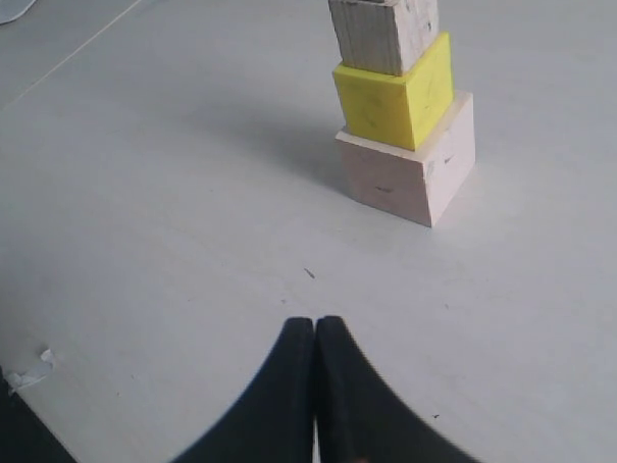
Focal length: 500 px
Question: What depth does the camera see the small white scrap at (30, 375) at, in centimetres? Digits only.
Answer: 44.6

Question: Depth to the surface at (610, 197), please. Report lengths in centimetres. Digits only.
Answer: 38.8

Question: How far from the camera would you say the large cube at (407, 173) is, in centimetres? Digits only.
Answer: 37.3

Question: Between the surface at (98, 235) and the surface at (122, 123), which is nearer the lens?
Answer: surface at (98, 235)

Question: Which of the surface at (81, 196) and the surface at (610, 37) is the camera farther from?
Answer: surface at (81, 196)

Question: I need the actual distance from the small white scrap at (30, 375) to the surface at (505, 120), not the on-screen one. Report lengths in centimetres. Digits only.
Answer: 48.2

